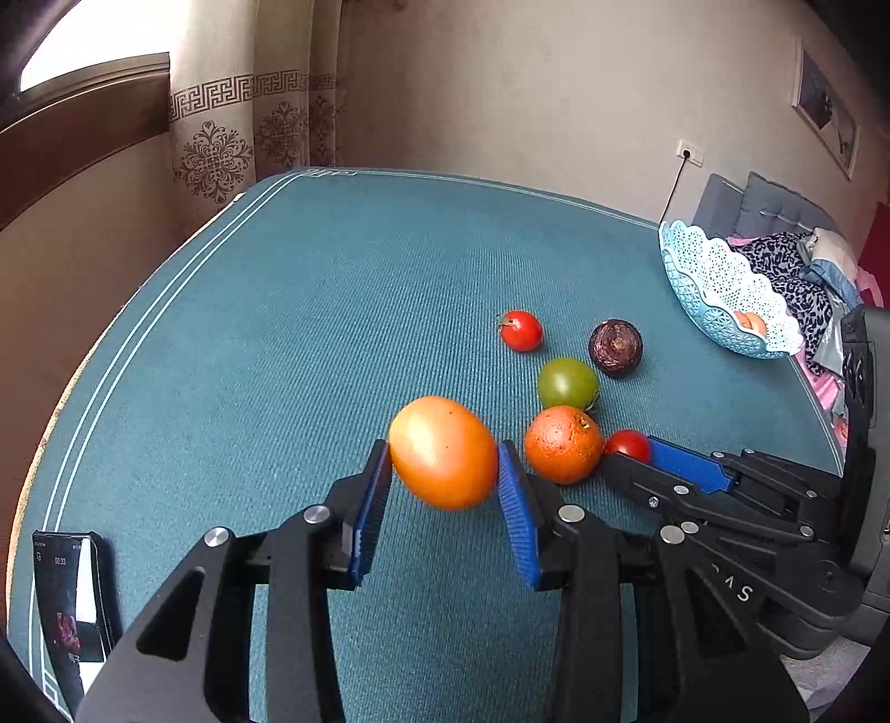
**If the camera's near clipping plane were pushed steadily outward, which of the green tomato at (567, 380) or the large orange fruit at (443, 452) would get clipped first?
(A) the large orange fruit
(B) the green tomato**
(A)

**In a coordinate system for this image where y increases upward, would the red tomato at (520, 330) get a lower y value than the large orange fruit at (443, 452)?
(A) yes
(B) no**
(B)

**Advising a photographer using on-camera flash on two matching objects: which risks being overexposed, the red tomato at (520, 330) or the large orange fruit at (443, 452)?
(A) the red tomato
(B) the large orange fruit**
(B)

